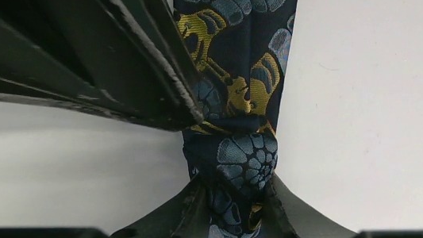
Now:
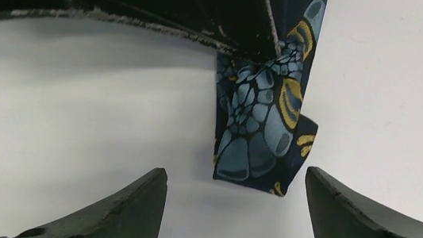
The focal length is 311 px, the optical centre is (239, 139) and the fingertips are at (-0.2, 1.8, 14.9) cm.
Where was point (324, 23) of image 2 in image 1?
[292, 52]
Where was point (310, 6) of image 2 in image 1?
[275, 37]
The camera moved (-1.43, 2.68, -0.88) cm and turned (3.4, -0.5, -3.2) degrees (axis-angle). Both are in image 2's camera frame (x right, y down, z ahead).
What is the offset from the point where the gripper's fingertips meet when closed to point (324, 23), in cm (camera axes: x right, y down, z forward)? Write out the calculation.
Same point in image 1: (292, 52)
Lens distortion: small
Corrected for the turn = (292, 52) rotated by (-3.4, 0.5, 3.2) degrees = (298, 75)
Disparity in y = 75 - 23 = 52 px
Pixels from centre = 75 - 139 = -64 px
Depth = (focal length × move down - pixels from centre × move ahead) / disparity = (311 × 2.68 - (-64) × (-0.88)) / 52 = (833.48 - 56.32) / 52 = 777.16 / 52 = 14.9 cm
Right of the camera = (x - centre x) × depth / focal length = (324 - 239) × 14.9 / 311 = 4.1 cm
Down from the camera = (y - centre y) × depth / focal length = (23 - 139) × 14.9 / 311 = -5.6 cm
From the fingertips = (right, down, depth) - fingertips = (4.1, -5.6, 14.9) - (-0.2, 1.8, 14.9) = (4.3, -7.4, 0.0) cm
Between the fingers? no
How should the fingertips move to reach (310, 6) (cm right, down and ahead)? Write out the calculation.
Same point in image 1: (275, 37)
Lens distortion: small
Corrected for the turn = (275, 37) rotated by (-3.4, 0.5, 3.2) degrees = (282, 59)
Disparity in y = 59 - 6 = 53 px
Pixels from centre = 59 - 139 = -80 px
Depth = (focal length × move down - pixels from centre × move ahead) / disparity = (311 × 2.68 - (-80) × (-0.88)) / 53 = (833.48 - 70.4) / 53 = 763.08 / 53 = 14.4 cm
Right of the camera = (x - centre x) × depth / focal length = (310 - 239) × 14.4 / 311 = 3.3 cm
Down from the camera = (y - centre y) × depth / focal length = (6 - 139) × 14.4 / 311 = -6.2 cm
From the fingertips = (right, down, depth) - fingertips = (3.3, -6.2, 14.4) - (-0.2, 1.8, 14.9) = (3.5, -8.0, -0.5) cm
Between the fingers? no
